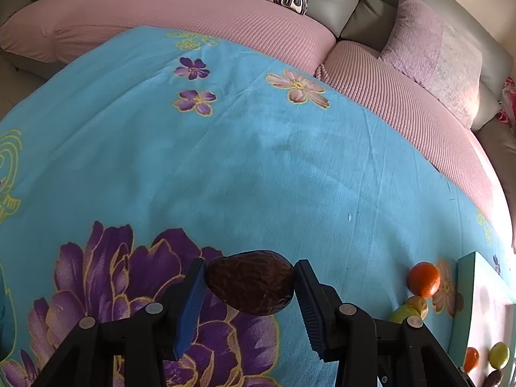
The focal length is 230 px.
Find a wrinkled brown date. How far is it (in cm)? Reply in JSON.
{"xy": [255, 282], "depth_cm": 10.2}
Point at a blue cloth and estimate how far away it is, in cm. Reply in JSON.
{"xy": [192, 146], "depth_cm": 18.5}
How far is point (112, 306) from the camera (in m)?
0.11
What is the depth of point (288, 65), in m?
0.30
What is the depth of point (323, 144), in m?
0.23
